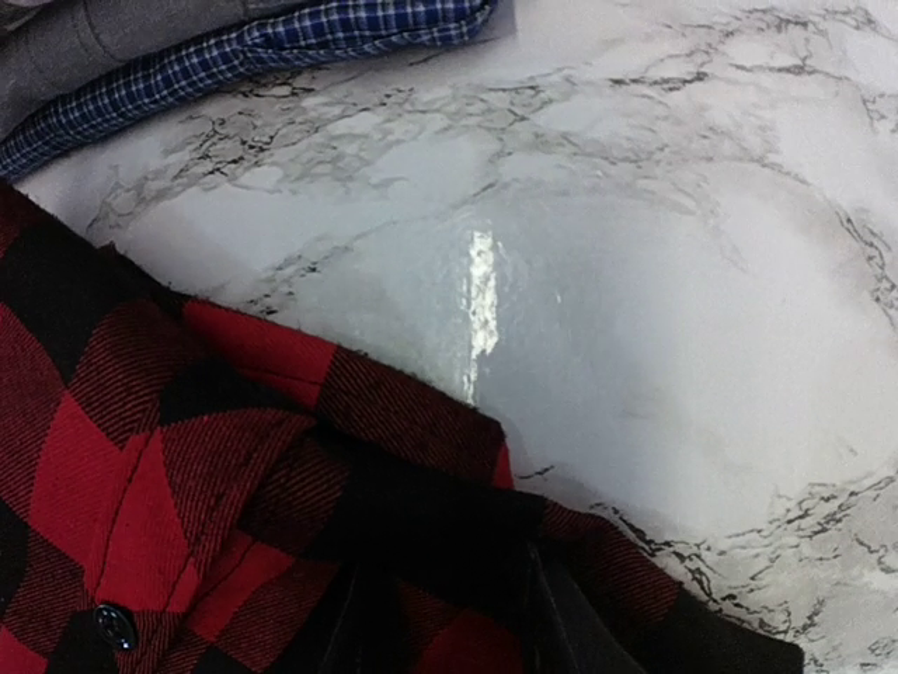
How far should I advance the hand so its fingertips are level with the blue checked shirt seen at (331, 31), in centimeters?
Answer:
roughly 7 centimeters
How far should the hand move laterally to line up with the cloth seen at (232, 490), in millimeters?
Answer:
38 millimeters to the left
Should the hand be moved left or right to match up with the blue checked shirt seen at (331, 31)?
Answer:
left
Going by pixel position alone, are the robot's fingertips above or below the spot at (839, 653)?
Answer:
above
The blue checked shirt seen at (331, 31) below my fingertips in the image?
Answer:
no
